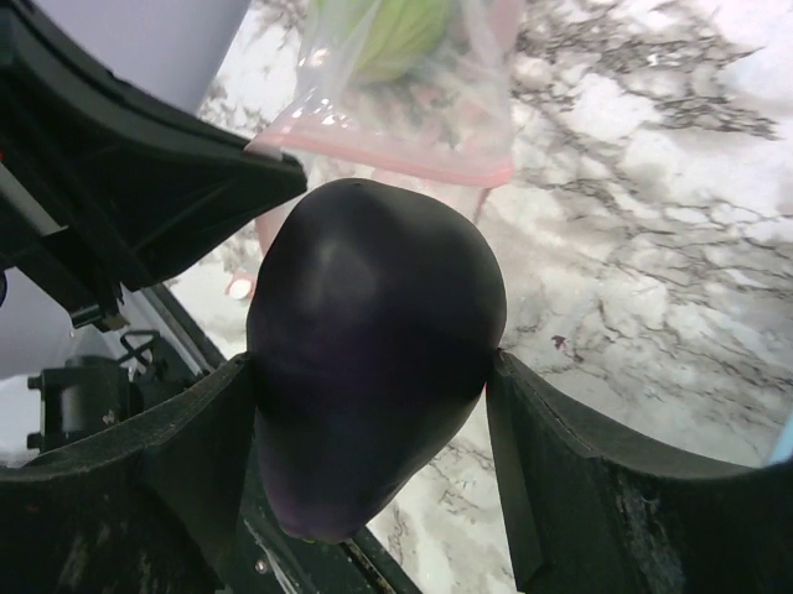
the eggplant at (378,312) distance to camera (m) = 0.116
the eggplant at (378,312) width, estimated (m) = 0.068
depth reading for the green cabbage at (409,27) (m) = 0.387
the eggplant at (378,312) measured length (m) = 0.105
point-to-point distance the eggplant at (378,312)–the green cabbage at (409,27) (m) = 0.351
